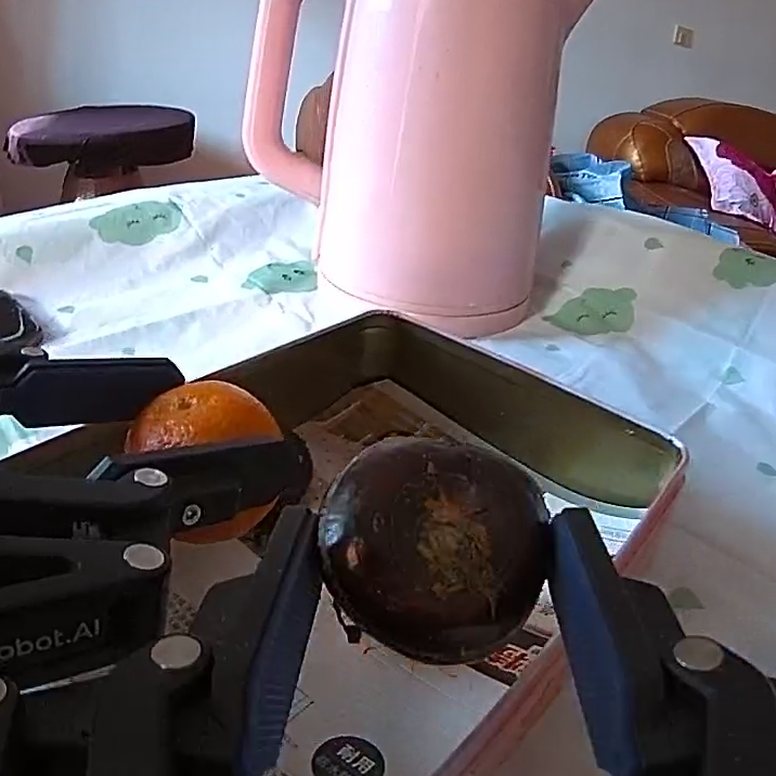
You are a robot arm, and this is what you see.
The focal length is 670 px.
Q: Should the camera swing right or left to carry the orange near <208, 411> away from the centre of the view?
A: right
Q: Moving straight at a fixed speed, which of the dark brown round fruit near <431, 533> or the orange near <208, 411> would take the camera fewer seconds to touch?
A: the dark brown round fruit
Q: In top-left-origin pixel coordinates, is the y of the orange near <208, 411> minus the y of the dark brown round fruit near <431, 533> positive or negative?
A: negative
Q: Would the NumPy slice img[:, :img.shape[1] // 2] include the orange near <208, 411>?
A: yes
